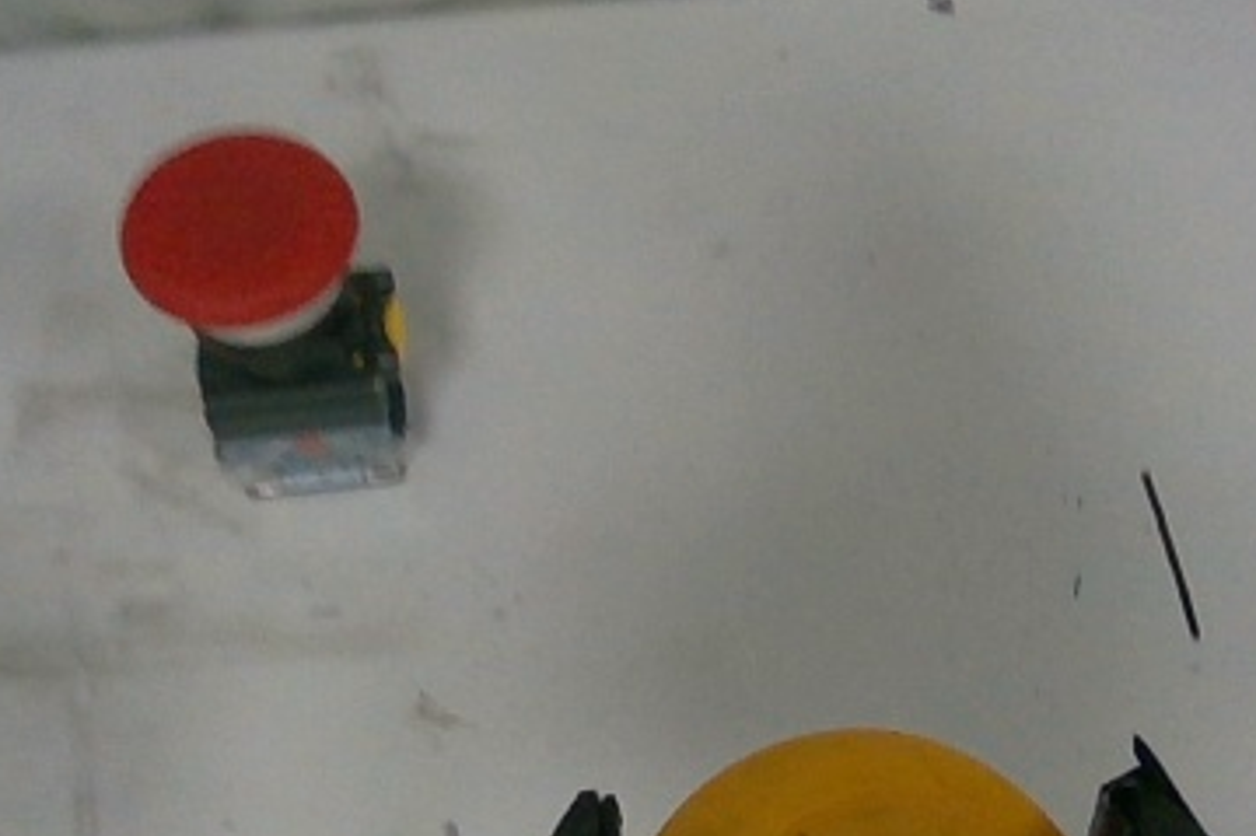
Should the red-capped button be moved right or left so that it lands in the horizontal middle of the photo? -> right
Would the gripper, opening to 2.5 inches, be wide enough for the red-capped button? Yes or no? -> yes
